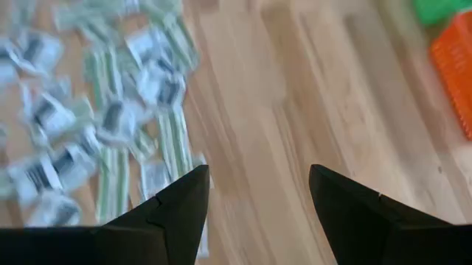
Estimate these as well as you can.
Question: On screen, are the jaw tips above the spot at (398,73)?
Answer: no

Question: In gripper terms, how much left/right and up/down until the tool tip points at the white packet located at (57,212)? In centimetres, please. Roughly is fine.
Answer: 22 to the left, 13 down

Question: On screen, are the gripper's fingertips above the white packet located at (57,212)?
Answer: yes

